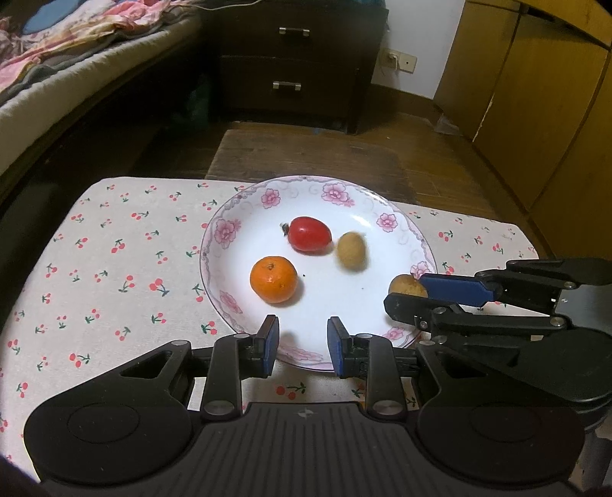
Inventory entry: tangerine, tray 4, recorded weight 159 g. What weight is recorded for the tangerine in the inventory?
The recorded weight is 159 g.

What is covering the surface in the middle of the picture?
It is covered with a white cloth printed with little red cherries.

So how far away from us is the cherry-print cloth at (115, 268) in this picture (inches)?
8.3 inches

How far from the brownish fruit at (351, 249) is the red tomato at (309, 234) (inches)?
1.4 inches

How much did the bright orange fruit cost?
I can't tell its price from the photo.

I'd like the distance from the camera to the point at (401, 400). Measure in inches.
2.4 inches

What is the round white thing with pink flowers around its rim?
It is a plate with a floral border.

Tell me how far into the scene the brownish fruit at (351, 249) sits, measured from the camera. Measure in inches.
8.8 inches

